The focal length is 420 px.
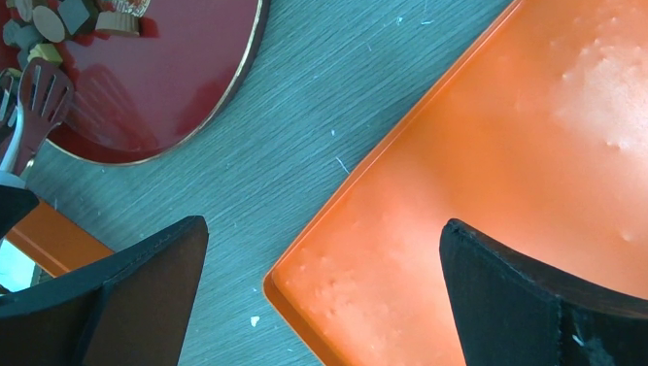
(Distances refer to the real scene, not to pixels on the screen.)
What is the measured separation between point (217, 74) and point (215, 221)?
0.120 meters

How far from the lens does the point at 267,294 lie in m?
0.327

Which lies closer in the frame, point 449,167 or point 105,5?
point 449,167

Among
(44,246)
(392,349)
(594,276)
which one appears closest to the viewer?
(594,276)

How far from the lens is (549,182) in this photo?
253mm

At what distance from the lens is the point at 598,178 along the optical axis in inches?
9.57

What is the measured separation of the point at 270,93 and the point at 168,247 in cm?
21.5

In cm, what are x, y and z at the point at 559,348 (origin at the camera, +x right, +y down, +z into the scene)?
(4.2, 2.9, 7.4)

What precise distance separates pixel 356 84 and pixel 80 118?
265mm

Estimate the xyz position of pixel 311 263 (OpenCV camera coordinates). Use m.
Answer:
(-0.009, 0.061, 0.321)

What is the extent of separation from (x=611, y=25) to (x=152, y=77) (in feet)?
1.069

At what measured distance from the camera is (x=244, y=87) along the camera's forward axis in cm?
32.1

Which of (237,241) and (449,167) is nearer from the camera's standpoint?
(449,167)

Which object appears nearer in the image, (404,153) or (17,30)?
(404,153)

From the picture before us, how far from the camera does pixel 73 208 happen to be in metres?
0.411

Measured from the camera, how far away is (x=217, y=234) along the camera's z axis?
13.83 inches

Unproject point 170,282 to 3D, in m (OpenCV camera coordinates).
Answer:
(-0.043, 0.028, 0.117)

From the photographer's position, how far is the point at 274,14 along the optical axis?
0.302 meters

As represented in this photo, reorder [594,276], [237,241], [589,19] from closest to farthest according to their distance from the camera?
[589,19], [594,276], [237,241]

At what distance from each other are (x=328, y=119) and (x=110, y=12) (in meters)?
0.194

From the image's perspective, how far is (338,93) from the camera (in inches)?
11.58

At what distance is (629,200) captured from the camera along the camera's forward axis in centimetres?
23.9

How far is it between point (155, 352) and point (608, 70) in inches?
10.32
